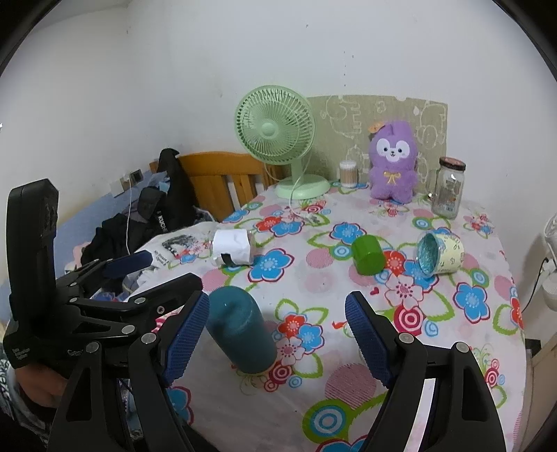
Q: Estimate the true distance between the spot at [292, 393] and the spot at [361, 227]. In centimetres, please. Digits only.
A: 35.5
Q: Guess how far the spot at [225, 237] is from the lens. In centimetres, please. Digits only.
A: 37.5
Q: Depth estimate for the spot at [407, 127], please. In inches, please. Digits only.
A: 17.7
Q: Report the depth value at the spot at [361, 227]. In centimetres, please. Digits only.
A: 44.0
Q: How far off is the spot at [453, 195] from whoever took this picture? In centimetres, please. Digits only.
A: 37.0
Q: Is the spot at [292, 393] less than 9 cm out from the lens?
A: nope
